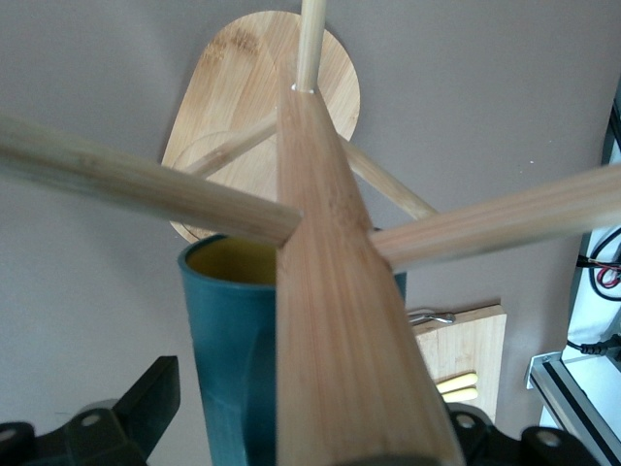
<question>Depth of the surface at (56, 382) from the viewer? No need to be exact.</question>
<answer>0.47 meters.</answer>
<question>Quick check: how far is the surface at (320, 312) from the cup seen at (228, 341)? No need to be exact.</question>
<answer>0.05 meters.</answer>
<question>From where this photo was taken, how far away is the surface at (209, 408)? No need to be exact.</question>
<answer>0.12 meters.</answer>
<question>Estimate the distance from the camera to the cup seen at (228, 341). No need to be exact.</question>
<answer>0.10 meters.</answer>
<question>Depth estimate for the surface at (277, 312), please. No need to be exact.</question>
<answer>0.07 meters.</answer>
